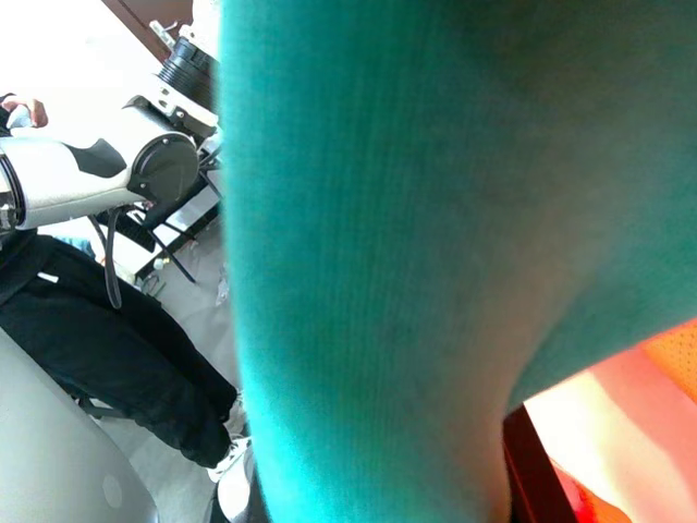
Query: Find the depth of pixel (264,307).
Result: The depth is 2.0 in.
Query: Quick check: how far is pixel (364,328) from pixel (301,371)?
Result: The distance is about 0.4 in.
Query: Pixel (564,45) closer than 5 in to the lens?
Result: yes
